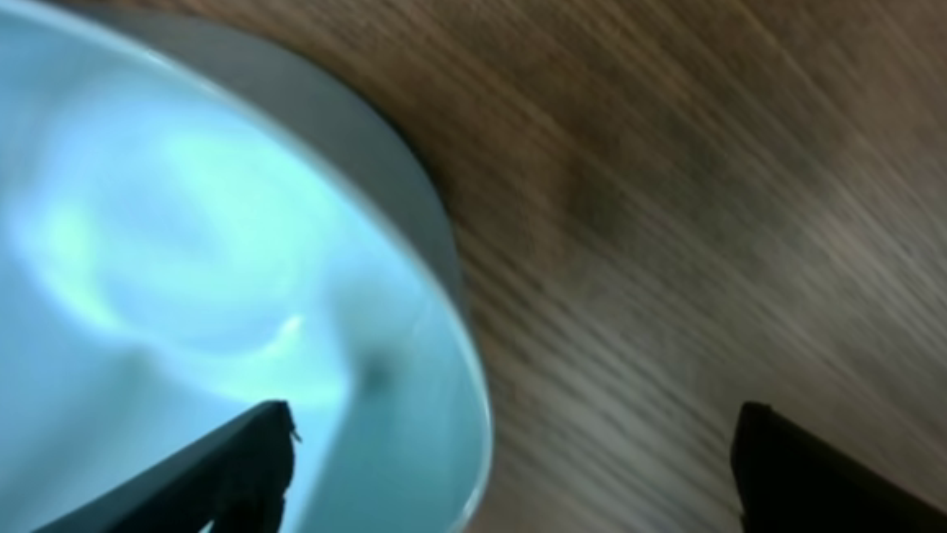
The forward offset of the white bowl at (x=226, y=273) from the gripper's fingertips along the gripper's pointing direction is 3.5 cm.
In the left-right direction, the white bowl is displaced from the claw by 6.6 cm to the left.
In tool coordinates, the vertical delta from the gripper's pointing axis to the white bowl is 1.2 cm up.
